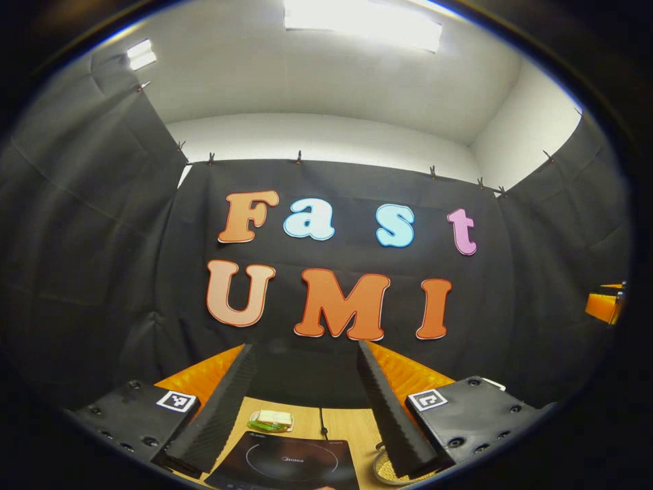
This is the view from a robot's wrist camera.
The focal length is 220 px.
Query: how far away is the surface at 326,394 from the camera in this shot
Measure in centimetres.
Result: approximately 68.1cm
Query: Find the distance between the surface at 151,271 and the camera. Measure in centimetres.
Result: approximately 73.2cm
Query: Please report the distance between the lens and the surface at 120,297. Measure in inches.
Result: approximately 20.8in
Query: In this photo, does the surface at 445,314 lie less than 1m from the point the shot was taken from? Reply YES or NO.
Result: YES
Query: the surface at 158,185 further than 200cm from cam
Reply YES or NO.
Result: NO
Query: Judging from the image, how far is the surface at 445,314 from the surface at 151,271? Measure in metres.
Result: approximately 1.277m
